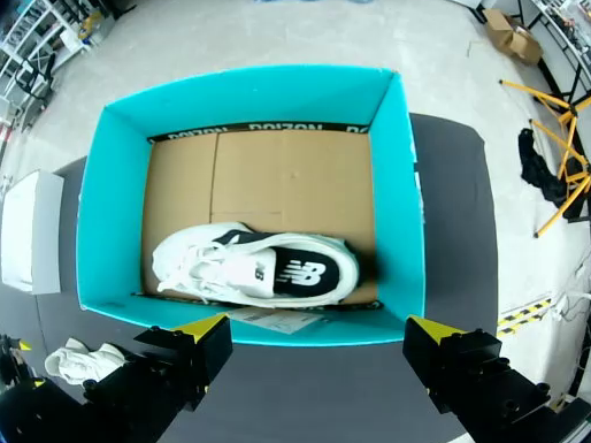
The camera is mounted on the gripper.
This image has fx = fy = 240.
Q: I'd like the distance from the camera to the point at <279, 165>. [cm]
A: 37.0
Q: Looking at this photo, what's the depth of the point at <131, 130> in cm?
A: 32.1
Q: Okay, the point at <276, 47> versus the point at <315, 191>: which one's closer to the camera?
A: point at <315, 191>
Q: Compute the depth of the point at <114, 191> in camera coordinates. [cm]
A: 29.5
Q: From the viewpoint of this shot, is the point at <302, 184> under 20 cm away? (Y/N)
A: N.
